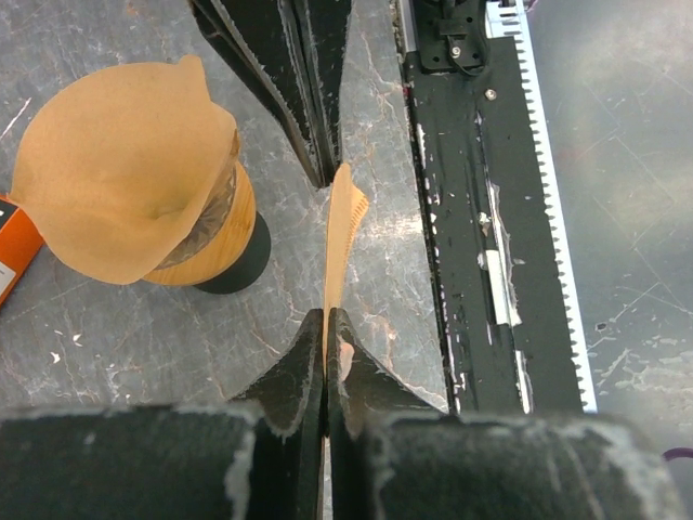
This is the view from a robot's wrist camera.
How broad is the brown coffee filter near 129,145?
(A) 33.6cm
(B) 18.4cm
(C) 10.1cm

(C)

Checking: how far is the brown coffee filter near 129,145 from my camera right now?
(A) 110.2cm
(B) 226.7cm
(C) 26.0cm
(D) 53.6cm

(C)

